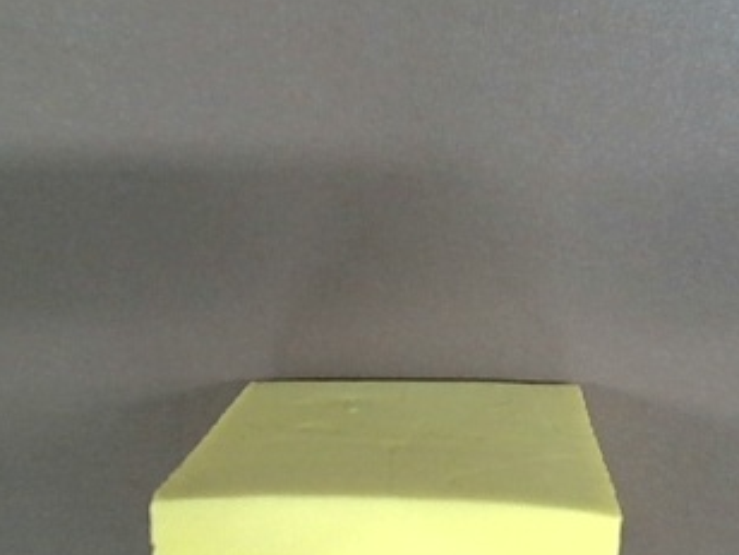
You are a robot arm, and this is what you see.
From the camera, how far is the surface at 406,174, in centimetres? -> 17.3
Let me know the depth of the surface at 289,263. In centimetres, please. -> 17.9
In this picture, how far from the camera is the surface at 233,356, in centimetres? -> 18.3
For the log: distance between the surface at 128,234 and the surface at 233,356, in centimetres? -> 3.1
